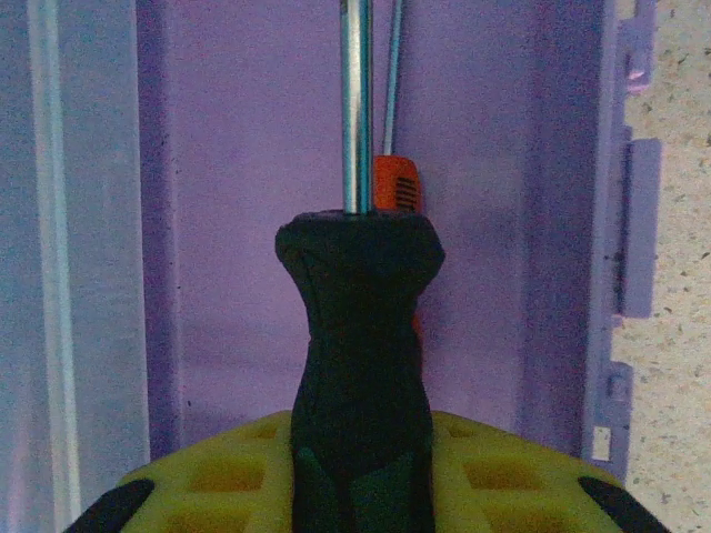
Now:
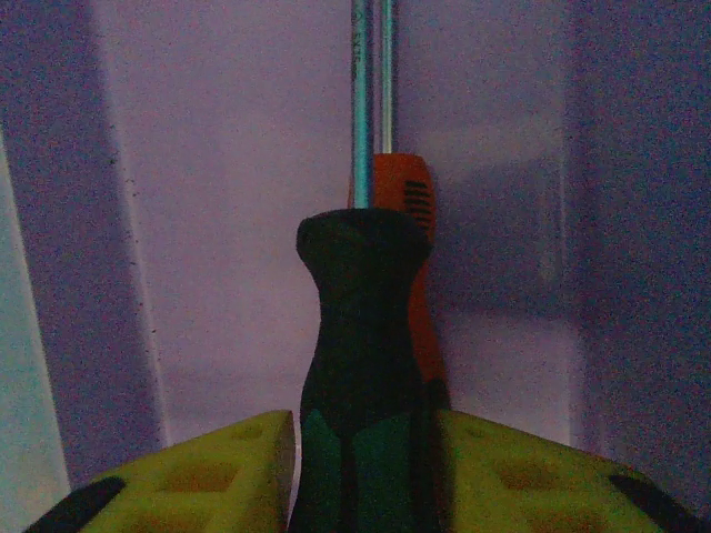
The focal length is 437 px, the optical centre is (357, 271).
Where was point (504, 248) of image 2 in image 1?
[471, 240]
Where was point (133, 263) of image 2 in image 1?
[169, 229]
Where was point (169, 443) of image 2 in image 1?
[178, 385]
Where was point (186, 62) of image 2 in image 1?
[235, 72]
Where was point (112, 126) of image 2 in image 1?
[166, 115]
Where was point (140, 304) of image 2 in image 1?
[170, 264]
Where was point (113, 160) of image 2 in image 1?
[163, 139]
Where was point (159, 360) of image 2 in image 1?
[179, 312]
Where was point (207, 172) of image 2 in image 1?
[242, 160]
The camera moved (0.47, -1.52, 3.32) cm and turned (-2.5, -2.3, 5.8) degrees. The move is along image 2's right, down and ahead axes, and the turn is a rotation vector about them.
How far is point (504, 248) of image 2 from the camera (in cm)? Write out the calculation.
In image 1: (471, 240)
Lens distortion: small
With the camera's turn undone = (471, 240) rotated by (2.5, 2.3, -5.8) degrees = (486, 208)
Disparity in y = 208 − 248 = -40 px
Pixels from centre = 208 − 271 = -63 px
Depth = (focal length × move down − pixels from centre × move ahead) / disparity = (437 × (-1.52) − (-63) × 3.32) / (-40) = (-664.24 − (-209.16)) / (-40) = -455.08 / (-40) = 11.4 cm
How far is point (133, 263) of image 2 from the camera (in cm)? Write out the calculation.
In image 1: (169, 229)
Lens distortion: small
With the camera's turn undone = (169, 229) rotated by (2.5, 2.3, -5.8) degrees = (185, 229)
Disparity in x = 185 − 133 = 52 px
Pixels from centre = 185 − 357 = -172 px
Depth = (focal length × move right − pixels from centre × move ahead) / disparity = (437 × 0.47 − (-172) × 3.32) / 52 = (205.39 − (-571.04)) / 52 = 776.43 / 52 = 14.9 cm
